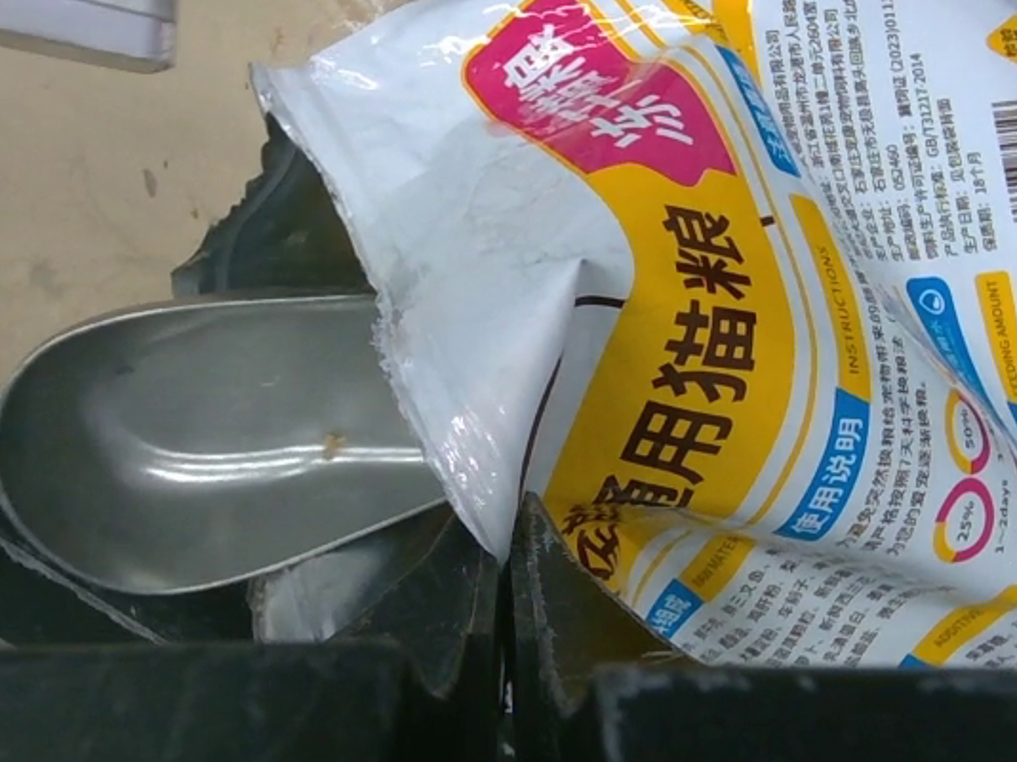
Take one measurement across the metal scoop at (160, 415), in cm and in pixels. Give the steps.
Physical span: about 6.7 cm
Edges: (126, 313), (217, 584)
Span in the image = sqrt((217 - 126)^2 + (584 - 313)^2) = 286 px
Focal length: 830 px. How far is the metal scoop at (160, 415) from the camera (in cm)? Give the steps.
Depth = focal length * physical span / span in the image = 830 * 6.7 / 286 = 19.4 cm
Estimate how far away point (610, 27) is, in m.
0.179
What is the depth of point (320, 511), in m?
0.201
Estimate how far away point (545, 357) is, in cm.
12.4
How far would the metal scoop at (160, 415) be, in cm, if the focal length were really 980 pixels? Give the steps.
Depth = focal length * physical span / span in the image = 980 * 6.7 / 286 = 23.0 cm
